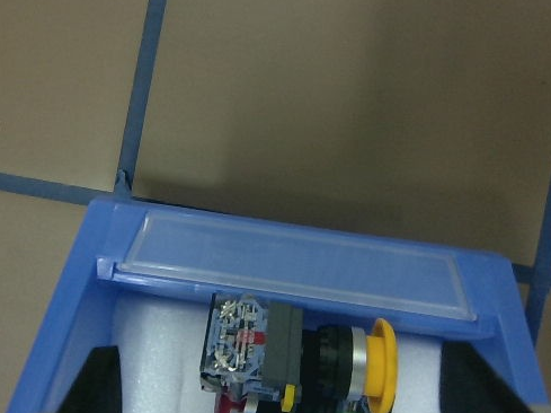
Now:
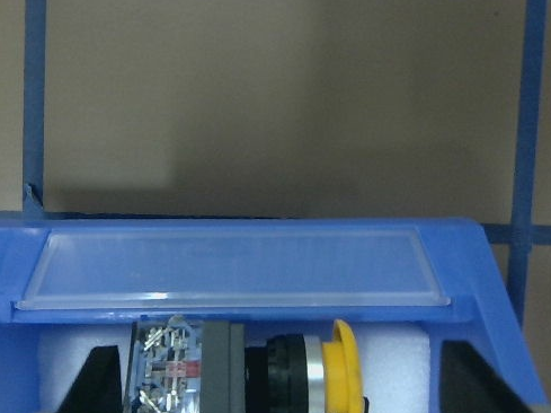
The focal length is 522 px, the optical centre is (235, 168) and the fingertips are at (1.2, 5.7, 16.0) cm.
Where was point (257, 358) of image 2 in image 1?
[311, 338]
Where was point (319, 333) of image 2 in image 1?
[363, 327]
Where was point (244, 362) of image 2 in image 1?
[301, 339]
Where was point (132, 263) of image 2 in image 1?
[214, 247]
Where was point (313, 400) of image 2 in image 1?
[355, 378]
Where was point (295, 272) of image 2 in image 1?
[347, 274]
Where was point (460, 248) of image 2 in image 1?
[489, 276]
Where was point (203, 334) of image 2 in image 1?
[269, 312]
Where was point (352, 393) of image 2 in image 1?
[388, 377]
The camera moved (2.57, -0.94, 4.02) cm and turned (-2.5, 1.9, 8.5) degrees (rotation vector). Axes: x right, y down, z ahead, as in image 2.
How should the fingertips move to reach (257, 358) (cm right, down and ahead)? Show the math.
Same point in image 1: (311, 338)
Lens distortion: small
With the camera's turn undone = (311, 338) rotated by (2.5, -1.9, -8.5) degrees = (315, 301)
Shift in x = 315 − 257 = 58 px
Pixels from centre = 315 − 235 = 80 px
Depth = (focal length × move right − pixels from centre × move ahead) / shift = (522 × 2.57 − 80 × 4.02) / 58 = (1341.54 − 321.6) / 58 = 1019.94 / 58 = 17.6 cm
Right of the camera = (x − centre x) × depth / focal length = (257 − 235) × 17.6 / 522 = 0.7 cm
Down from the camera = (y − centre y) × depth / focal length = (358 − 168) × 17.6 / 522 = 6.4 cm
From the fingertips = (right, down, depth) − fingertips = (0.7, 6.4, 17.6) − (1.2, 5.7, 16.0) = (-0.5, 0.7, 1.6) cm
Between the fingers? maybe
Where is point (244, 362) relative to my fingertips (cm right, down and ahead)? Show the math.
Same point in image 1: (301, 339)
Lens distortion: small
With the camera's turn undone = (301, 339) rotated by (2.5, -1.9, -8.5) degrees = (305, 303)
Shift in x = 305 − 244 = 61 px
Pixels from centre = 305 − 235 = 70 px
Depth = (focal length × move right − pixels from centre × move ahead) / shift = (522 × 2.57 − 70 × 4.02) / 61 = (1341.54 − 281.4) / 61 = 1060.14 / 61 = 17.4 cm
Right of the camera = (x − centre x) × depth / focal length = (244 − 235) × 17.4 / 522 = 0.3 cm
Down from the camera = (y − centre y) × depth / focal length = (362 − 168) × 17.4 / 522 = 6.5 cm
From the fingertips = (right, down, depth) − fingertips = (0.3, 6.5, 17.4) − (1.2, 5.7, 16.0) = (-0.9, 0.8, 1.4) cm
Between the fingers? maybe
